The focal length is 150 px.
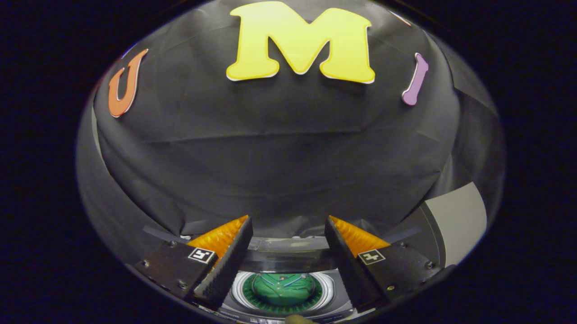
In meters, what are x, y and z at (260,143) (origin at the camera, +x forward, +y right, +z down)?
(0.385, -0.087, -0.062)

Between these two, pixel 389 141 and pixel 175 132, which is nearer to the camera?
pixel 175 132

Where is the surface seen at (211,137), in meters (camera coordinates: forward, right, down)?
(0.348, -0.222, -0.082)

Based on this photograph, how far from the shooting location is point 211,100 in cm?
27.5

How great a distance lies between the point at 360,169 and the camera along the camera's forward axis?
0.51 m

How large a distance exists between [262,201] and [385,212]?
2.409 ft

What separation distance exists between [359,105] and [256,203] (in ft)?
1.83

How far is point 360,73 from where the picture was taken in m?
0.26

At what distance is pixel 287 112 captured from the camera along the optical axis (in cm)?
33.1

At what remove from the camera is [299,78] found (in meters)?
0.27

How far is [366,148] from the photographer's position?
1.463ft

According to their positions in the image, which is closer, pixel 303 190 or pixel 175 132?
pixel 175 132

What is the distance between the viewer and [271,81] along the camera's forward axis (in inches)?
10.63

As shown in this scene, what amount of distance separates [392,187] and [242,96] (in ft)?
2.59

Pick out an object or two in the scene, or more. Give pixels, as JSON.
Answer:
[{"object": "drum", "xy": [315, 300]}, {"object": "clothes", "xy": [282, 286]}, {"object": "washing machine", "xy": [284, 310]}]

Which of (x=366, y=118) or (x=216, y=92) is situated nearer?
(x=216, y=92)

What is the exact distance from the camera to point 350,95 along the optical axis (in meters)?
0.31

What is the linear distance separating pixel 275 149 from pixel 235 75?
0.25 m
